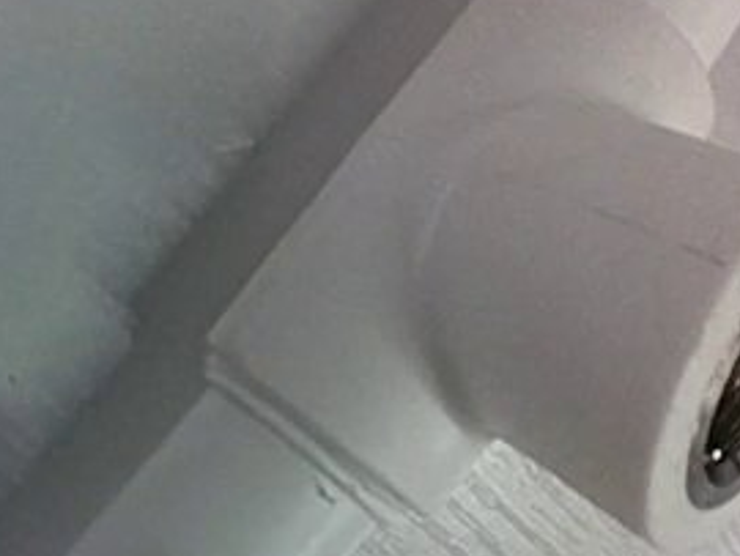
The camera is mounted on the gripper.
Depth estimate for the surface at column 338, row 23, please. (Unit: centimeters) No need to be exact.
About 12 centimeters.

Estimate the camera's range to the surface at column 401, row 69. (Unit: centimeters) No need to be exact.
About 13 centimeters.

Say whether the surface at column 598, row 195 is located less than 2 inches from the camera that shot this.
Nope.

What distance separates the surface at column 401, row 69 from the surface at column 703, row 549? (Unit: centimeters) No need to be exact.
About 10 centimeters.

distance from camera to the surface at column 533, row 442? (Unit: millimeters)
About 85 millimeters.

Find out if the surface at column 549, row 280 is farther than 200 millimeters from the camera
Nope.

